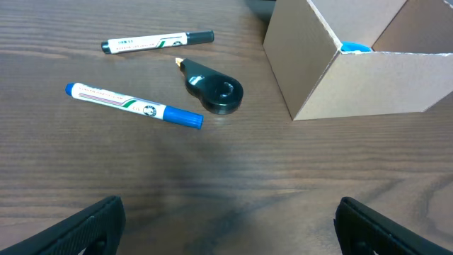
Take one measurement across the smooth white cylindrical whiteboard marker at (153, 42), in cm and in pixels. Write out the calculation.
Physical span ≈ 13.9 cm
Opposite edges: (101, 47), (213, 37)
Span in pixels = √((213 - 101)² + (47 - 37)²) = 112 px
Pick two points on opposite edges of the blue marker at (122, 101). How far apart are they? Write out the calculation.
Physical span ≈ 13.9 cm
Opposite edges: (66, 87), (202, 122)
Span in pixels = √((202 - 66)² + (122 - 87)²) = 140 px
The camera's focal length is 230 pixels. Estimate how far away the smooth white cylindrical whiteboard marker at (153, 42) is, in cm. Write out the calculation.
Depth = focal length × physical span / span in pixels = 230 × 13.9 / 112 = 28.5 cm
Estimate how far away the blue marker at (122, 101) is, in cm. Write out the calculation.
Depth = focal length × physical span / span in pixels = 230 × 13.9 / 140 = 22.8 cm
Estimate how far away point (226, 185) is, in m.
0.21
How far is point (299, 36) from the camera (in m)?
0.23
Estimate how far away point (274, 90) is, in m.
0.28
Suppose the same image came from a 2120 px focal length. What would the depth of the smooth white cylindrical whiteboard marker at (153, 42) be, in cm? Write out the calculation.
Depth = focal length × physical span / span in pixels = 2120 × 13.9 / 112 = 263.1 cm
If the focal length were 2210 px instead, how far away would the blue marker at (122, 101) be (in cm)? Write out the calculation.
Depth = focal length × physical span / span in pixels = 2210 × 13.9 / 140 = 219.4 cm
